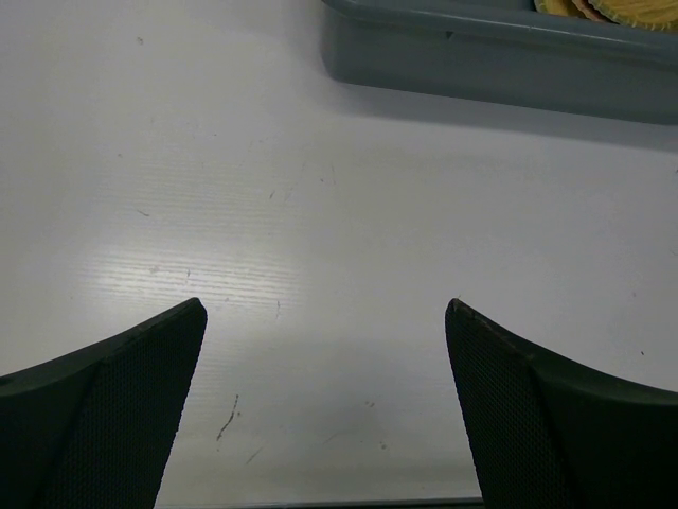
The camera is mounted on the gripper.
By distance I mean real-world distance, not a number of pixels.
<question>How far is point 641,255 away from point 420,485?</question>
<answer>335 mm.</answer>
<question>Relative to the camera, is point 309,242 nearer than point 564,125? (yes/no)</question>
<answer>Yes.</answer>
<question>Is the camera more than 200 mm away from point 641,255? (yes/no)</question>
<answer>Yes.</answer>
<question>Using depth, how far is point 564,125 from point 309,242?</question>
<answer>308 mm.</answer>
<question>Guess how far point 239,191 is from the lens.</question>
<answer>383 mm.</answer>
